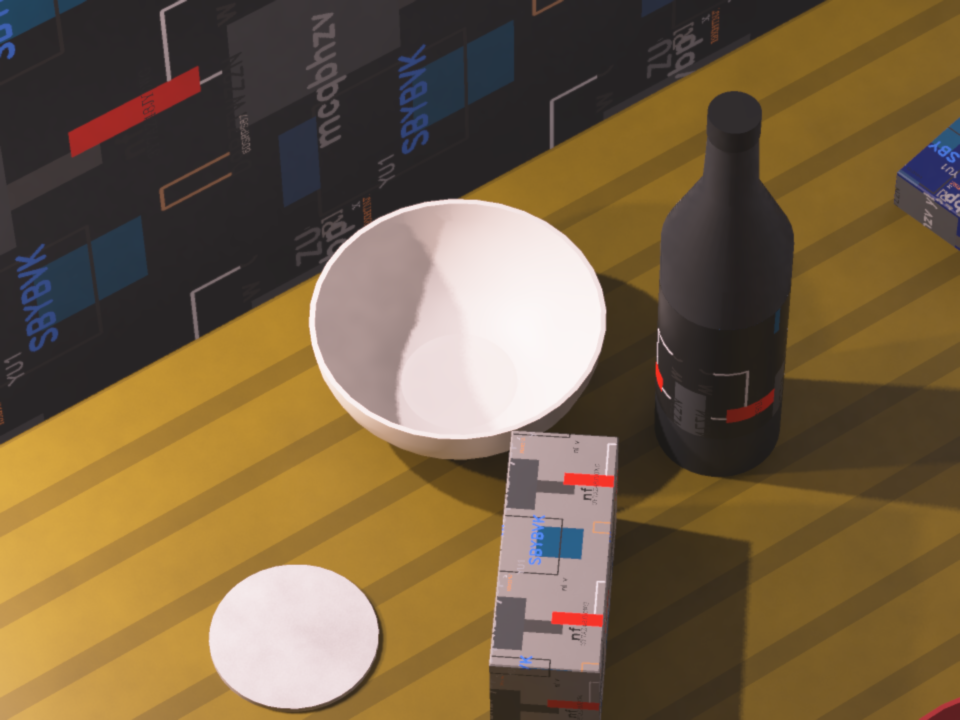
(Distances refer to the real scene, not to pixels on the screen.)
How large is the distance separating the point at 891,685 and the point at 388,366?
370mm

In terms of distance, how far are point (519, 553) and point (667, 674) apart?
12.4 cm

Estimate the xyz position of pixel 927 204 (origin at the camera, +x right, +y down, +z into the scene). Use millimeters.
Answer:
(277, -96, 2735)

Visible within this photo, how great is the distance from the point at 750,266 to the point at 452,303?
279mm

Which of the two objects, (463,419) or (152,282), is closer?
(463,419)

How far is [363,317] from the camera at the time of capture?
268.8 centimetres

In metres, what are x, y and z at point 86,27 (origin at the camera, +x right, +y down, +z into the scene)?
(-0.254, -0.215, 2.853)

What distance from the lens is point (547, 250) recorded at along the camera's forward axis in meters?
2.68

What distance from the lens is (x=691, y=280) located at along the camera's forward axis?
8.196 feet

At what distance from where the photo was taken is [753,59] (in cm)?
283.4

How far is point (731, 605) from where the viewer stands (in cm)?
259.3

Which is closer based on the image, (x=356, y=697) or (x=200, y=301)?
(x=356, y=697)

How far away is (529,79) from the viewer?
3.20 metres

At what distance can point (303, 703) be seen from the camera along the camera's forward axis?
8.376 feet

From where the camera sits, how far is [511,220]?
8.798 ft

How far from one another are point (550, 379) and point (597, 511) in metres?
0.16

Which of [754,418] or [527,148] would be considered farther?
[527,148]
